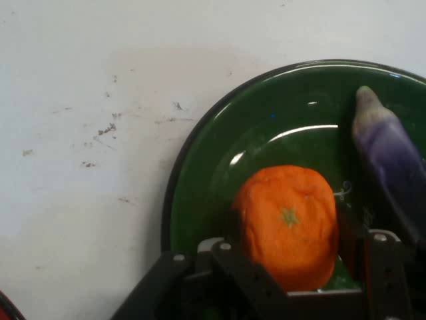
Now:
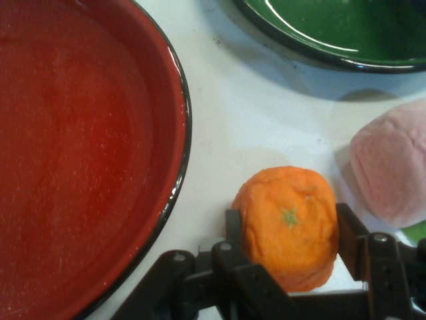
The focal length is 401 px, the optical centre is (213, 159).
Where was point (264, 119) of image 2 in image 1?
out of view
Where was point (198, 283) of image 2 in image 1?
moved
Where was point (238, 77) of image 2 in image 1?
out of view
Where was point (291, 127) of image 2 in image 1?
out of view
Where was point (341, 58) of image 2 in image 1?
out of view
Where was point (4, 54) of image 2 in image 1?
out of view
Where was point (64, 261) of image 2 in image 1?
out of view
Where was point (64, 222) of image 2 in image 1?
out of view
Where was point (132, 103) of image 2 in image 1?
out of view
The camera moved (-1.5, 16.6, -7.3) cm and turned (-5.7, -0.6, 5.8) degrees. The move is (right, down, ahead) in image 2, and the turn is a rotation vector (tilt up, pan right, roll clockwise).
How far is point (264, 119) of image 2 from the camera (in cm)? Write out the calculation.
In image 1: out of view, so can't triangulate
Depth by eye ≈ 26.6 cm
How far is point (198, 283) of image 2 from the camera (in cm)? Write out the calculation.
In image 1: it moved, so can't triangulate
Depth by eye ≈ 12.7 cm
